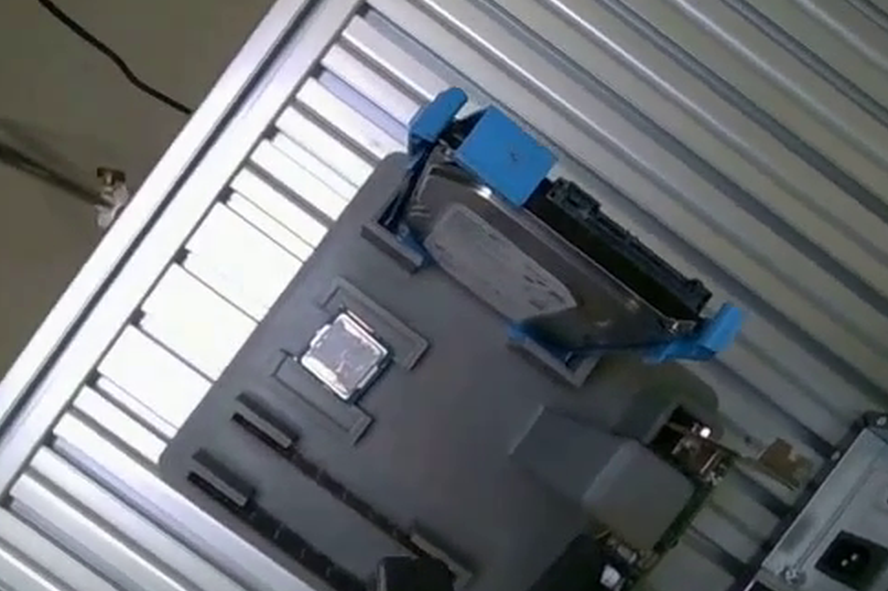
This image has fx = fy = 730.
The breadth of the square silver chip is about 0.04 m.
